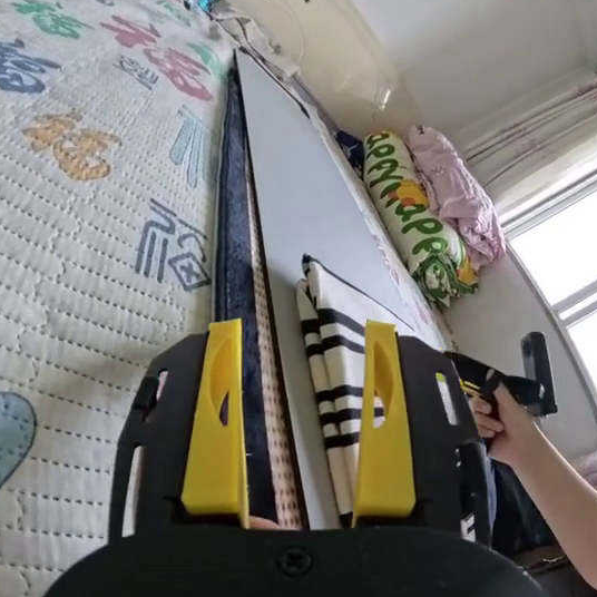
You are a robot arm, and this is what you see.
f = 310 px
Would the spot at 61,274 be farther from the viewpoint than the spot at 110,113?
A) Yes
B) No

B

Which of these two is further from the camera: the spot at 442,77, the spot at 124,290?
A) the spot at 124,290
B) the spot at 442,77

B

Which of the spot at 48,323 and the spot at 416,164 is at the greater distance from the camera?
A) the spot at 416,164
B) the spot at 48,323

A

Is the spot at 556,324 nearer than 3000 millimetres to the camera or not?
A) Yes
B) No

A

